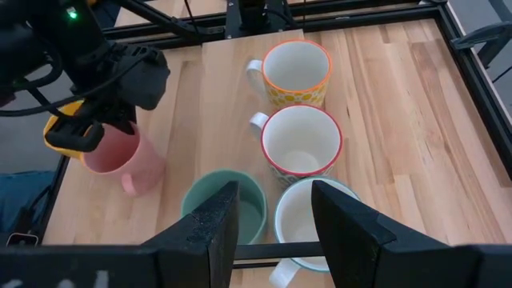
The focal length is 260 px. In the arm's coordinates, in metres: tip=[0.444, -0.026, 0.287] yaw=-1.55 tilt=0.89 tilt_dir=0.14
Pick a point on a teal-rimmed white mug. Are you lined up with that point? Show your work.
Teal-rimmed white mug: pixel (294, 220)
Going straight down, the gripper lands at: (286, 238)
Error right in the image ≈ 0.007 m
Error up in the image ≈ 0.022 m
Image right, in the arm's axes = (cos(yaw), sin(yaw)) = (cos(-1.55), sin(-1.55)) = (0.021, -1.000)
Image up, in the arm's axes = (-sin(yaw), cos(yaw)) = (1.000, 0.021)
Move = error right * image right + error up * image up = 0.007 * (0.021, -1.000) + 0.022 * (1.000, 0.021) = (0.022, -0.007) m
Target = tip + move = (0.444, -0.026) + (0.022, -0.007) = (0.466, -0.033) m
Length of the move = sqrt(0.022^2 + (-0.007)^2) = 0.023 m
Lined up (within 0.02 m)? 0.023 >= 0.02, so no
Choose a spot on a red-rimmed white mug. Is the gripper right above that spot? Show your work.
Red-rimmed white mug: pixel (299, 133)
Going straight down, the gripper lands at: (286, 238)
Error right in the image ≈ 0.023 m
Error up in the image ≈ 0.138 m
Image right, in the arm's axes = (cos(yaw), sin(yaw)) = (cos(-1.55), sin(-1.55)) = (0.021, -1.000)
Image up, in the arm's axes = (-sin(yaw), cos(yaw)) = (1.000, 0.021)
Move = error right * image right + error up * image up = 0.023 * (0.021, -1.000) + 0.138 * (1.000, 0.021) = (0.138, -0.020) m
Target = tip + move = (0.444, -0.026) + (0.138, -0.020) = (0.582, -0.046) m
Length of the move = sqrt(0.138^2 + (-0.020)^2) = 0.139 m
Lined up (within 0.02 m)? 0.139 >= 0.02, so no
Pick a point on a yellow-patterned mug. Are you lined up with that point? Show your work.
Yellow-patterned mug: pixel (289, 77)
Going straight down, the gripper lands at: (286, 238)
Error right in the image ≈ 0.016 m
Error up in the image ≈ 0.223 m
Image right, in the arm's axes = (cos(yaw), sin(yaw)) = (cos(-1.55), sin(-1.55)) = (0.021, -1.000)
Image up, in the arm's axes = (-sin(yaw), cos(yaw)) = (1.000, 0.021)
Move = error right * image right + error up * image up = 0.016 * (0.021, -1.000) + 0.223 * (1.000, 0.021) = (0.223, -0.011) m
Target = tip + move = (0.444, -0.026) + (0.223, -0.011) = (0.667, -0.037) m
Length of the move = sqrt(0.223^2 + (-0.011)^2) = 0.223 m
Lined up (within 0.02 m)? 0.223 >= 0.02, so no
